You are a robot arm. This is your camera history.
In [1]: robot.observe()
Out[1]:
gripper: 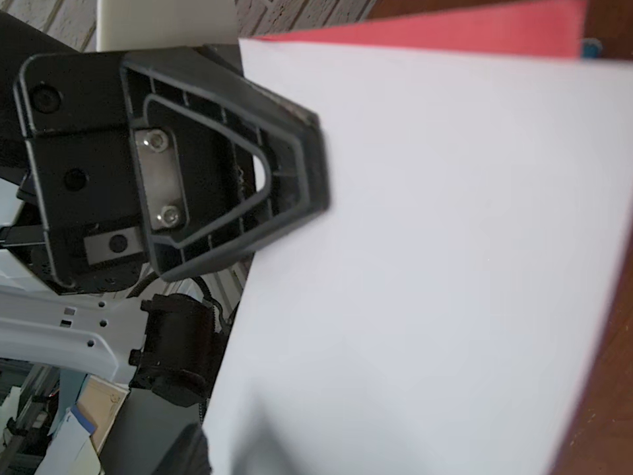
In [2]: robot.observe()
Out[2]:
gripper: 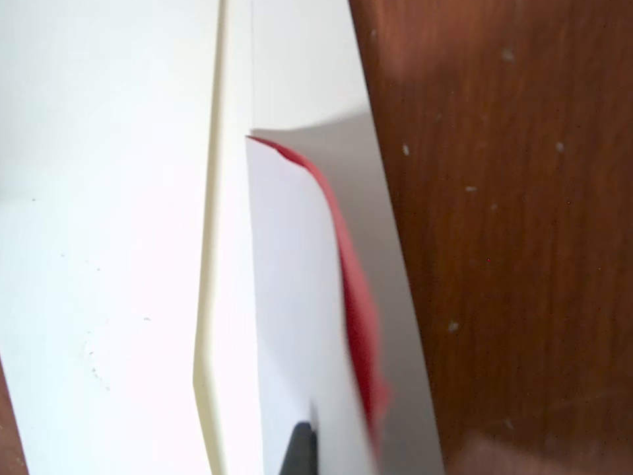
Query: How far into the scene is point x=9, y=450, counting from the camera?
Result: 221 millimetres
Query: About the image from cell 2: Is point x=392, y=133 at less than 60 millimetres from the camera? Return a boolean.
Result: False
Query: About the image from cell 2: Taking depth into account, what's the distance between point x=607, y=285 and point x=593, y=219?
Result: 12 millimetres
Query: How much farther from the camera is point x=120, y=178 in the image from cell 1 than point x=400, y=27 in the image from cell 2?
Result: 67 millimetres
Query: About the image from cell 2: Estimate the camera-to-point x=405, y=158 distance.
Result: 86 millimetres
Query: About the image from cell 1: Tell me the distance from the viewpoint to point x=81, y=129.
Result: 129 millimetres
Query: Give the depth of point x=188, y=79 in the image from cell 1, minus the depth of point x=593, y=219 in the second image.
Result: 28 millimetres
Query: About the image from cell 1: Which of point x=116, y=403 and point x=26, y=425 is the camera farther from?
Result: Point x=26, y=425
